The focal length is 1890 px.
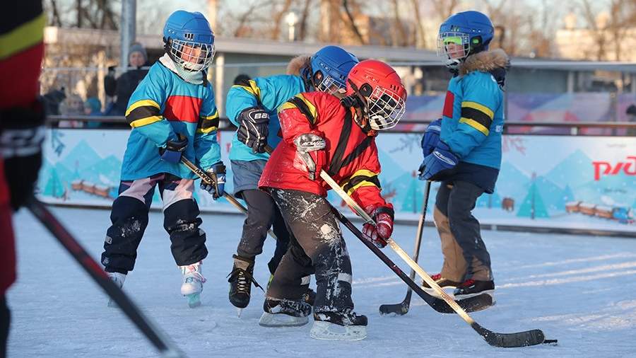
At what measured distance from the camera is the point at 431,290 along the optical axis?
11016 millimetres

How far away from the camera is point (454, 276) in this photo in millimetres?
10422

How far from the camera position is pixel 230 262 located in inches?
499

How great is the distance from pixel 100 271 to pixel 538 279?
7.92m

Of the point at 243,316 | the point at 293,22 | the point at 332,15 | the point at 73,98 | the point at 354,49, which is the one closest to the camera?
the point at 243,316

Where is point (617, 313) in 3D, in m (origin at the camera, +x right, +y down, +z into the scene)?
(1.53, 0.69, 9.65)

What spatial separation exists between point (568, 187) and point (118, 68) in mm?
6530

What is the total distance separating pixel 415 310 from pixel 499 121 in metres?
1.24

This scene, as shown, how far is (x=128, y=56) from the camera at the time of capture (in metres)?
21.0

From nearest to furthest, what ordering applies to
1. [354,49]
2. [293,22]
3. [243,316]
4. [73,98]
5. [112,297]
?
1. [112,297]
2. [243,316]
3. [73,98]
4. [354,49]
5. [293,22]

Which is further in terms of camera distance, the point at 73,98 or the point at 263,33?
the point at 263,33

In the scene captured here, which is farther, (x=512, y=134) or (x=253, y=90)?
(x=512, y=134)

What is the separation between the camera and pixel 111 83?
69.6 feet

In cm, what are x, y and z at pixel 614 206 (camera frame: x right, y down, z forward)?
(255, 24, 1631)

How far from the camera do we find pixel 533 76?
29687 millimetres

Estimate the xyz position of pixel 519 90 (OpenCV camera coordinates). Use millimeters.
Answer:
(2973, -1296, 27891)

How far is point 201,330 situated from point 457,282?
242cm

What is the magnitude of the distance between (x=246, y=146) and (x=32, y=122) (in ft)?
17.0

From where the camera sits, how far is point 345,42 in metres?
60.6

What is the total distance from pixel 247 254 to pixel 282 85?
3.05 feet

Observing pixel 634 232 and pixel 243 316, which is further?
pixel 634 232

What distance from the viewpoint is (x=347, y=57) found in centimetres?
894

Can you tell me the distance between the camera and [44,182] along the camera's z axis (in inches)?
797
